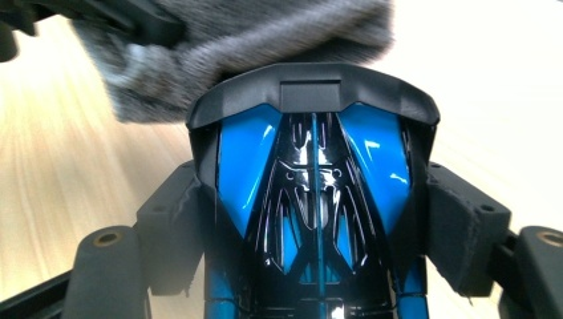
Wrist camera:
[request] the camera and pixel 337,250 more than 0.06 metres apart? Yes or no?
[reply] yes
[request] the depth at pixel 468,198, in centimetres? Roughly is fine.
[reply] 6
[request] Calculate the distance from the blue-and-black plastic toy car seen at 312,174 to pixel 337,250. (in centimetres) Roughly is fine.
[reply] 2
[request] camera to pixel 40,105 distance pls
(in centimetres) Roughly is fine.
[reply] 29
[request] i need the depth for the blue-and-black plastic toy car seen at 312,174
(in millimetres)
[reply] 73
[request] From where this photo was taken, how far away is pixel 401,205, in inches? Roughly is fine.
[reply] 3
